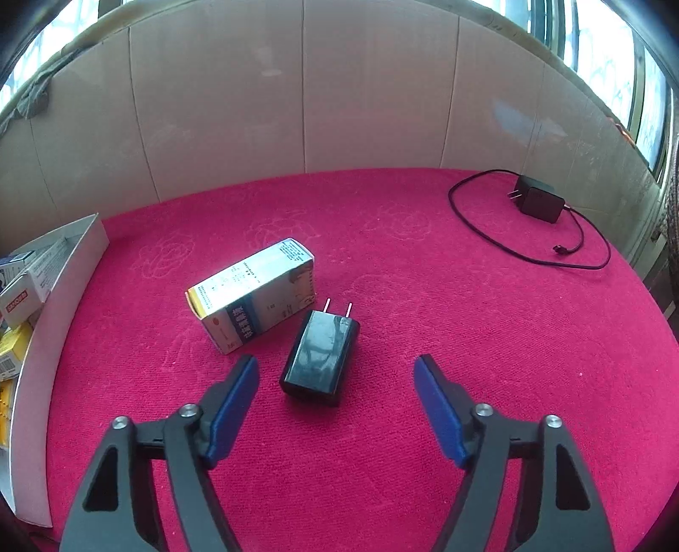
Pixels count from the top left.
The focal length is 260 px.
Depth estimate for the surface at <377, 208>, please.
24.8 cm
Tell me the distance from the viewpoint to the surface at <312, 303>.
16.7 cm
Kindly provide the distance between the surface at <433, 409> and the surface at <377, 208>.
20.4 cm
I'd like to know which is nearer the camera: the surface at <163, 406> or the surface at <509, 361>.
the surface at <163, 406>
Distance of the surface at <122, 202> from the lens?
25.2 cm
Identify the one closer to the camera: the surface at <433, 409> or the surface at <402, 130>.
the surface at <433, 409>
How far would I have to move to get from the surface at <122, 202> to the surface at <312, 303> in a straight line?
31.2 cm
